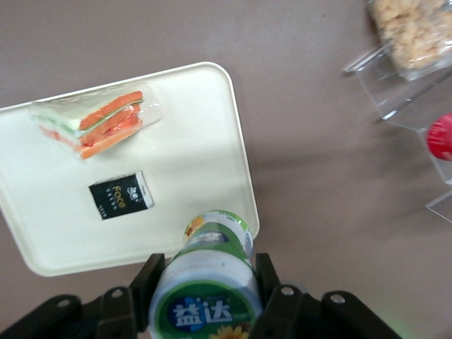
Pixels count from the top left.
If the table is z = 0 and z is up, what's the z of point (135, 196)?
approx. 0.030 meters
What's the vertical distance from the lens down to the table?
approx. 0.378 meters
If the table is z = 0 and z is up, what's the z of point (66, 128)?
approx. 0.098 meters
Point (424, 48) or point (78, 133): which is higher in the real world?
point (78, 133)
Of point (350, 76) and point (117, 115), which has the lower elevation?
point (350, 76)
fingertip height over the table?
approx. 0.244 meters
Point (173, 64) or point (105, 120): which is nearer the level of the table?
point (173, 64)
